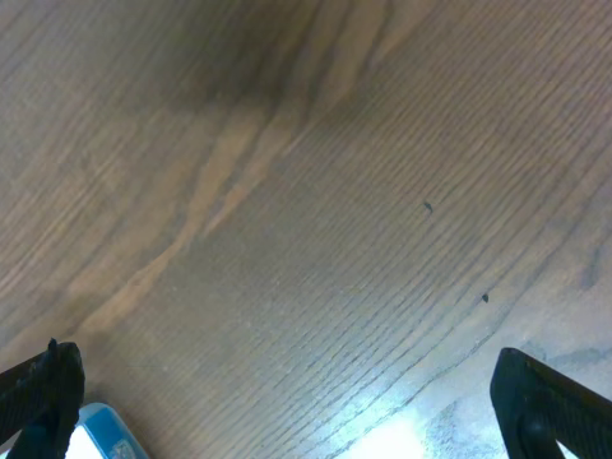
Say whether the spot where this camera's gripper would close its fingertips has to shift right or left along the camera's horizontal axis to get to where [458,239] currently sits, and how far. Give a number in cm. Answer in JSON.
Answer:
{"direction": "right", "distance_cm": 9.4}

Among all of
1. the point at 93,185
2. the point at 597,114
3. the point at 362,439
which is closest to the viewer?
the point at 597,114

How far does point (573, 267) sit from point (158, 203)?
256 mm

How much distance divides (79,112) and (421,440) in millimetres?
313

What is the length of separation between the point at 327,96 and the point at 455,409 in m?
0.206

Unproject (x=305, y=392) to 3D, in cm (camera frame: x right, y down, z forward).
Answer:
(-0.1, 10.4, 26.5)

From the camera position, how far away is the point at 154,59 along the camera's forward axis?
273 millimetres

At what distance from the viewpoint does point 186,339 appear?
276mm

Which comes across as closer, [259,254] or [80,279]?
[259,254]

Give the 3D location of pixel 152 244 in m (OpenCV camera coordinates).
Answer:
(-0.105, 0.010, 0.277)

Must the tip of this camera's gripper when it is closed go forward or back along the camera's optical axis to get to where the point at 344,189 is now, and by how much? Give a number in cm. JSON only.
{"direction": "forward", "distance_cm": 16.2}

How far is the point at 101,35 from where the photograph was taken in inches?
10.96

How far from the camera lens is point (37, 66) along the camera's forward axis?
0.287 metres

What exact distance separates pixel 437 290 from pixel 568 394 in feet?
0.590

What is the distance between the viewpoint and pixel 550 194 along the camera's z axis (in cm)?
24.0

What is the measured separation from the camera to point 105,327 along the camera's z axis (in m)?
0.285

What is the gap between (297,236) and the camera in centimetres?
26.2

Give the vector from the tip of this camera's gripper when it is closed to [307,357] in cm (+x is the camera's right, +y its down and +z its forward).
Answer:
(0.6, 4.7, 16.9)

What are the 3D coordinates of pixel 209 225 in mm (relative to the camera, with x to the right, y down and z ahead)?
(-64, -3, 271)

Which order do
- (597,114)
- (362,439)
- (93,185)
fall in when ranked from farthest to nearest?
(93,185)
(362,439)
(597,114)

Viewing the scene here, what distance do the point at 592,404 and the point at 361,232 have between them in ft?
0.619

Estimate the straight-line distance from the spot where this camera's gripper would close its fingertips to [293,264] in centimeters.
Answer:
16.9

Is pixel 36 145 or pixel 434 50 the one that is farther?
pixel 36 145

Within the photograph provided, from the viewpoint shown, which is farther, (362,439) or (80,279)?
(80,279)

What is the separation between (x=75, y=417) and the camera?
0.092 metres

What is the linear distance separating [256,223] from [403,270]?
96mm

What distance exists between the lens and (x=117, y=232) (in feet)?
0.922
